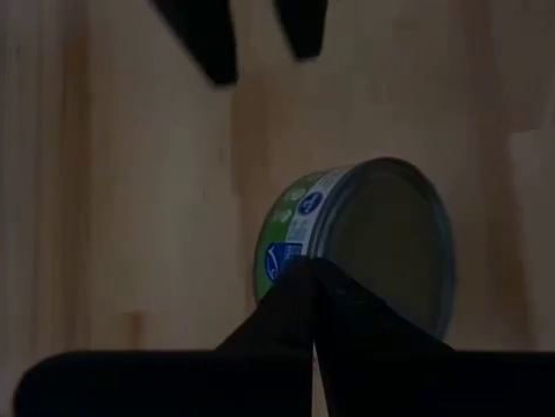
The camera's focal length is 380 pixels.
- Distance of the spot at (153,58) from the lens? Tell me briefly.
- The camera is 24.7 cm from the spot at (153,58).
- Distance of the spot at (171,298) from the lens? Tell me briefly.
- The camera is 22.5 cm from the spot at (171,298).
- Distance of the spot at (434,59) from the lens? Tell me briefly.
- The camera is 18.4 cm from the spot at (434,59).
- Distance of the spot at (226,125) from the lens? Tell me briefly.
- The camera is 22.3 cm from the spot at (226,125).
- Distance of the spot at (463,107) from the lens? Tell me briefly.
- The camera is 17.8 cm from the spot at (463,107).
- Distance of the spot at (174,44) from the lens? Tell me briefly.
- The camera is 24.2 cm from the spot at (174,44).
